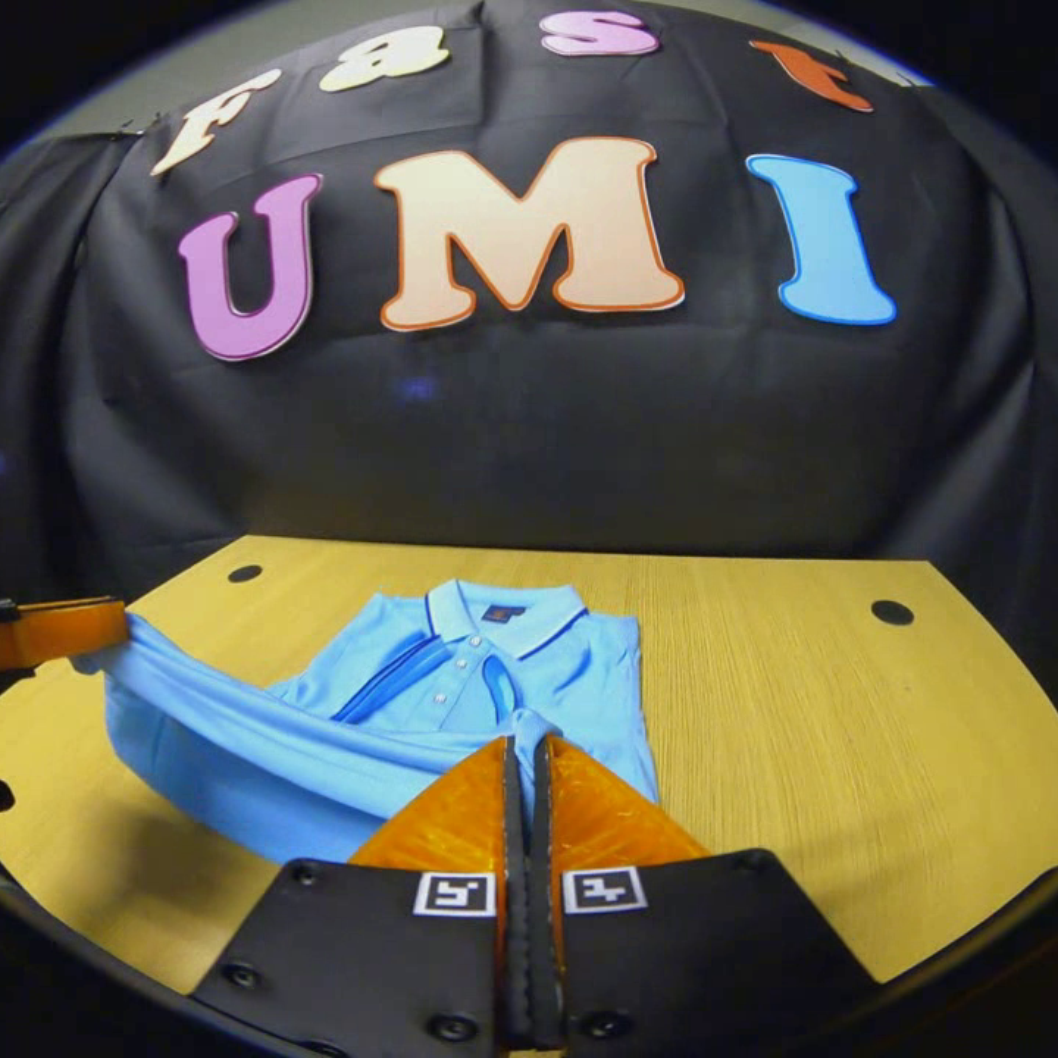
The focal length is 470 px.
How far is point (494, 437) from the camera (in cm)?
53.5
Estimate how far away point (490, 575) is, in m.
0.538
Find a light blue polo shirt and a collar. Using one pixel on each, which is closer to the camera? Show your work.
Light blue polo shirt: pixel (481, 663), depth ≈ 38.3 cm
Collar: pixel (460, 600), depth ≈ 47.6 cm
Depths: 38.3 < 47.6
Answer: light blue polo shirt
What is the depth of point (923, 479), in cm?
45.9
